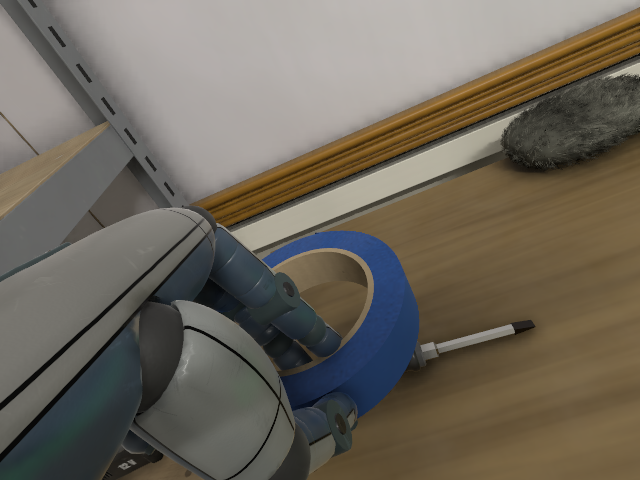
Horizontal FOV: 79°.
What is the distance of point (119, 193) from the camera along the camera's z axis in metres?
0.546

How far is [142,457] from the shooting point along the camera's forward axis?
1.892ft

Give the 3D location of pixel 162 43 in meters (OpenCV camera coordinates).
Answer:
(-0.180, -0.225, 0.447)

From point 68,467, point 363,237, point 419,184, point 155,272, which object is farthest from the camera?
point 419,184

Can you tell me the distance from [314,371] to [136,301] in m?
0.103

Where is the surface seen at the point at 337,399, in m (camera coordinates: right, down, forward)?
(0.007, 0.060, 0.148)

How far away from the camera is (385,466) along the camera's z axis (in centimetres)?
24.5

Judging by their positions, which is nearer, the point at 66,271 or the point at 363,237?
the point at 66,271

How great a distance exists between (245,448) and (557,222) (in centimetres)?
34.7

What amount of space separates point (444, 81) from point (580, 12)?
169 mm

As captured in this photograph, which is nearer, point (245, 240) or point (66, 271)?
point (66, 271)

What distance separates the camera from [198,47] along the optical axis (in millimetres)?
452

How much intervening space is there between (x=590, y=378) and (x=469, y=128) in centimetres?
37.5

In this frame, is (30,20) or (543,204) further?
(30,20)

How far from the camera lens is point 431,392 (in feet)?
0.886

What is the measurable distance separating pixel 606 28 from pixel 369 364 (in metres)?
0.533

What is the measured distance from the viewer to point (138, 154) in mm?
461

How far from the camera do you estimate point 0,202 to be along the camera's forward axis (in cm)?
31.2

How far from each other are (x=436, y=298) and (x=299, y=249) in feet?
0.501

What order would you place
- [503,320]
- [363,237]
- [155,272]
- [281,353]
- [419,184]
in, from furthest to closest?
[419,184], [503,320], [363,237], [281,353], [155,272]

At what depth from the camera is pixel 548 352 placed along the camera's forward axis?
0.259 meters

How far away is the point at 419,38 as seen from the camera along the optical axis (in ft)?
1.524

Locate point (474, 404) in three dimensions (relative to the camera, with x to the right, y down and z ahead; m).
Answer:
(0.100, 0.106, 0.253)
